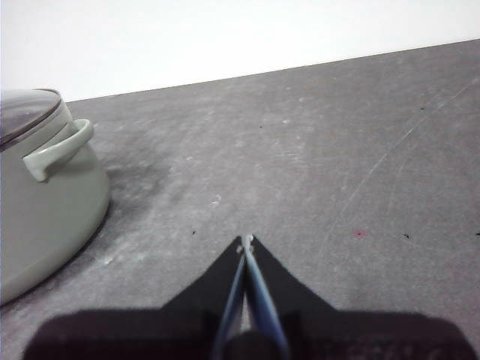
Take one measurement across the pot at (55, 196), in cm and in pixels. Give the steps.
True size ≈ 18.9 cm
Opposite edges: (54, 91), (54, 270)
Size in pixels = 270 - 91 = 179 px
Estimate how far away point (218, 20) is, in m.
0.722
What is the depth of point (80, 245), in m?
0.335
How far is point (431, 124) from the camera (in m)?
0.417
